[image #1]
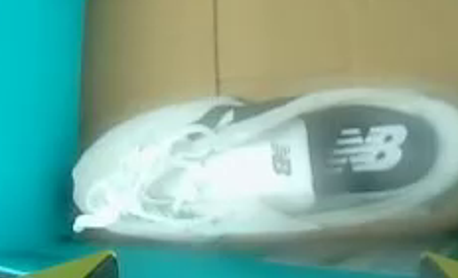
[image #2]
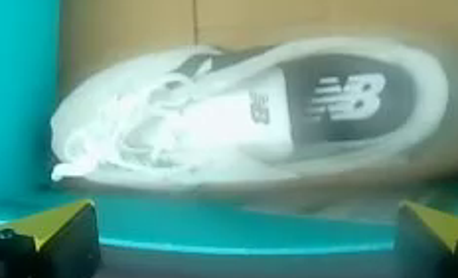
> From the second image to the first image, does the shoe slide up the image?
no
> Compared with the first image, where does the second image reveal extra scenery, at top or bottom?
bottom
